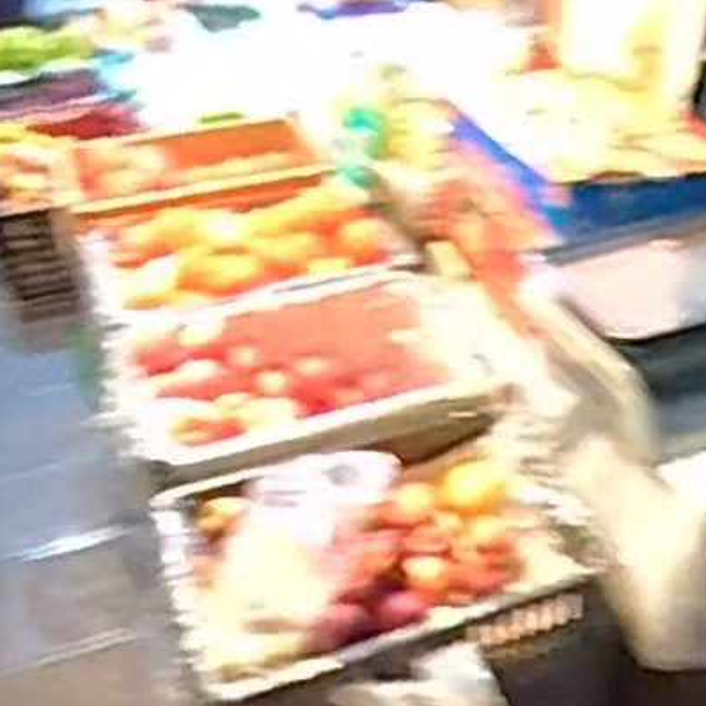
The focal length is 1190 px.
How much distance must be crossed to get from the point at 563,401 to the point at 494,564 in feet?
0.775

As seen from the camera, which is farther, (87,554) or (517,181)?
(87,554)

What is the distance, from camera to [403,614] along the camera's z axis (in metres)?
1.336

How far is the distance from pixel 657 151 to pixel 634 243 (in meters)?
0.226

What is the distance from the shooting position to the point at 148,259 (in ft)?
6.835

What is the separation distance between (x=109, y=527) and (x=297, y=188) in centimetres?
78.3

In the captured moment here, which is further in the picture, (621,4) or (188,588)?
(621,4)

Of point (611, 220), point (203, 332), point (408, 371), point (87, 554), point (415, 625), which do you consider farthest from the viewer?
point (87, 554)

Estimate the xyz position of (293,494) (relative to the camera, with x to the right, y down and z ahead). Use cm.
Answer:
(-7.1, 16.7, 139.8)

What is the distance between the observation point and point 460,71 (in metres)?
2.241

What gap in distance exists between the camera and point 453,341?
5.939 feet

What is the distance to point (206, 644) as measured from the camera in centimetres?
134.7

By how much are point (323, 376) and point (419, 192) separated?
1.203 feet

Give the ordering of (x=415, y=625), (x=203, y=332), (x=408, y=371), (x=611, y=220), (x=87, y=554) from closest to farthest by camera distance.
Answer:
(x=415, y=625), (x=611, y=220), (x=203, y=332), (x=408, y=371), (x=87, y=554)

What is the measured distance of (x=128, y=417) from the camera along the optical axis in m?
1.637

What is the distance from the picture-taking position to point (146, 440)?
1.623m

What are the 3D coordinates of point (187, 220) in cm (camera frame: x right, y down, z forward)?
(-28.3, -22.3, 206.4)

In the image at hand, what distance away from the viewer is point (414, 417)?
160.9 cm

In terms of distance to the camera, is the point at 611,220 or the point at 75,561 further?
the point at 75,561

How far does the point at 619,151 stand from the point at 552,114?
143 millimetres

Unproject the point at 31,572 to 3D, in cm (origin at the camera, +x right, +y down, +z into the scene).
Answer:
(-64.2, 43.6, 233.9)

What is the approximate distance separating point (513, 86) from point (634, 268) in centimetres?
71.5

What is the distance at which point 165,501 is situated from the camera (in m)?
1.536
